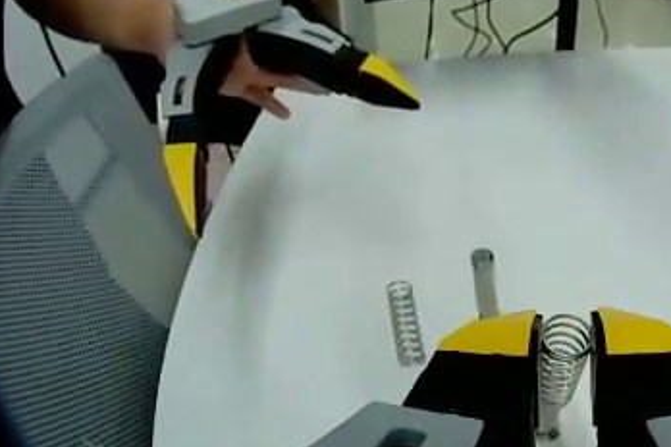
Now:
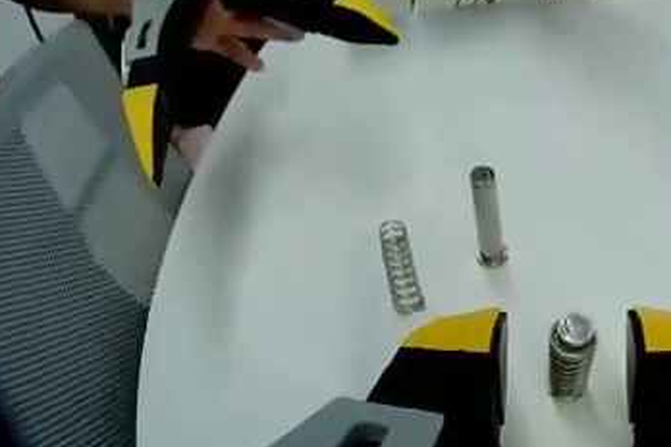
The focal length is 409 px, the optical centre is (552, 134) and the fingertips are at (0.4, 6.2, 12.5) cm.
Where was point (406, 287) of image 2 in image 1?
[410, 341]
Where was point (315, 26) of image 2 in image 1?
[341, 87]
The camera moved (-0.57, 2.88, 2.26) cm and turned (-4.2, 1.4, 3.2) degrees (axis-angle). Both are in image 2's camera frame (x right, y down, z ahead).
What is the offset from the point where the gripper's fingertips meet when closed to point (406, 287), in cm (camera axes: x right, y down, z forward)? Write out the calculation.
Match in image 1: (410, 341)
Lens distortion: too large to triangulate
Depth by eye ≈ 18.2 cm
Right of the camera ≈ -7.2 cm
Down from the camera ≈ 7.5 cm
From the fingertips = (right, down, depth) − fingertips = (-7.2, 7.5, 18.2) − (0.4, 6.2, 12.5) = (-7.6, 1.3, 5.7) cm
If I closed now, would that point be between the fingertips? no
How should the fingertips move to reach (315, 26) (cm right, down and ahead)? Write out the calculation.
Match in image 1: (341, 87)
Lens distortion: too large to triangulate
Depth by eye ≈ 21.3 cm
Right of the camera ≈ -14.5 cm
Down from the camera ≈ -6.6 cm
From the fingertips = (right, down, depth) − fingertips = (-14.5, -6.6, 21.3) − (0.4, 6.2, 12.5) = (-14.9, -12.8, 8.8) cm
If I closed now, would that point be between the fingertips? no
